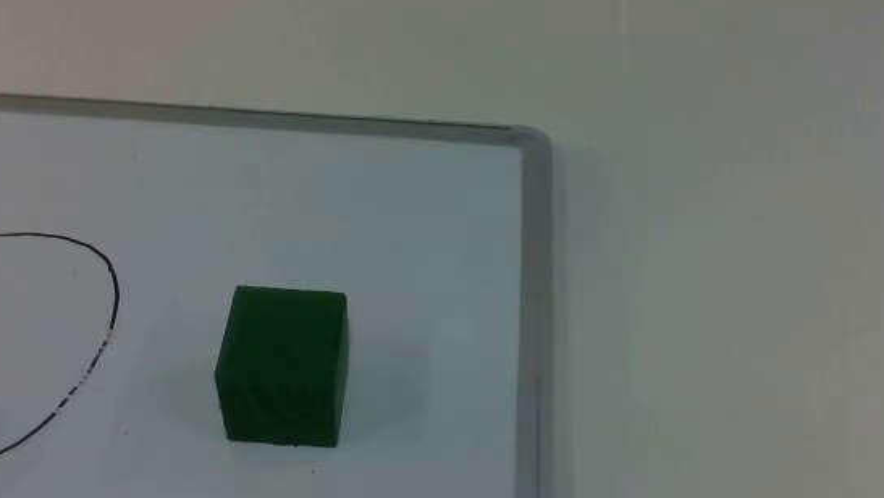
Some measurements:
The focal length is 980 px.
width across the green cube: 5.2 cm
